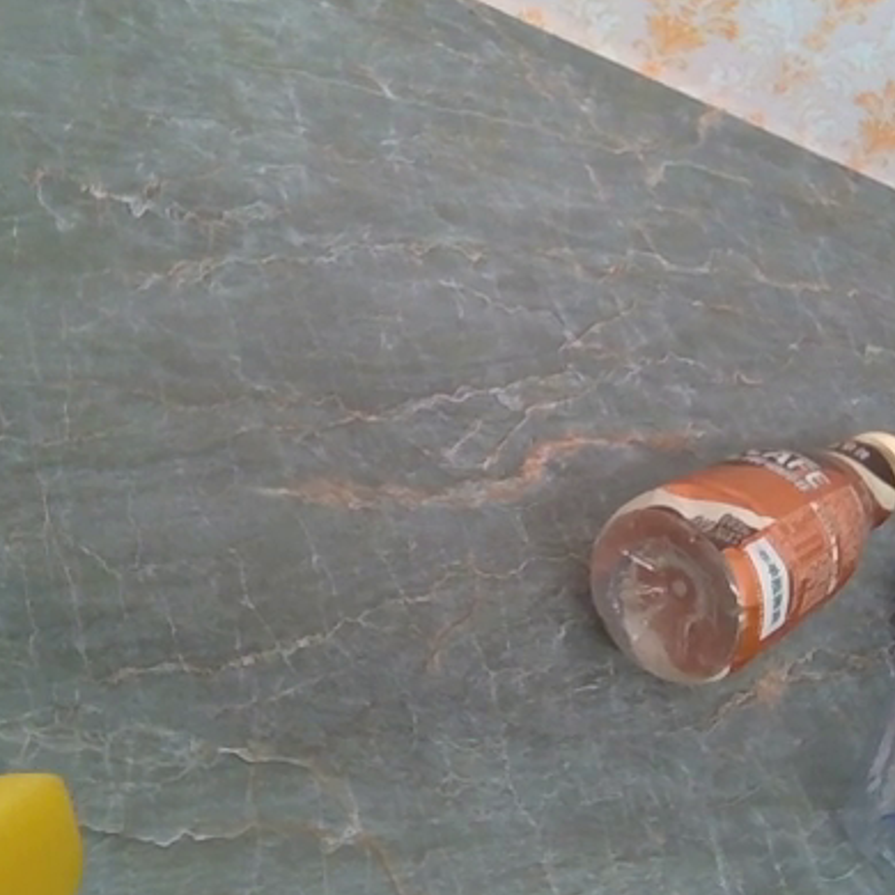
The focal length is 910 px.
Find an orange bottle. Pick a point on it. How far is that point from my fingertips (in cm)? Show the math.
Where the fingertips would meet: pixel (523, 820), depth ≈ 9.4 cm
Orange bottle: pixel (742, 588), depth ≈ 24.8 cm
Forward = object depth - fingertip depth = 24.8 - 9.4 = 15.4 cm
Right of the fingertips ≈ 6.2 cm
Down from the fingertips ≈ -0.7 cm
Total distance = sqrt(forward^2 + right^2 + down^2) = sqrt(15.4^2 + 6.2^2 + (-0.7)^2) = 16.6 cm
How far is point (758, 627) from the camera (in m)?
0.25
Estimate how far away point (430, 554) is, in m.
0.29
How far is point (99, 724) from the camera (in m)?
0.22
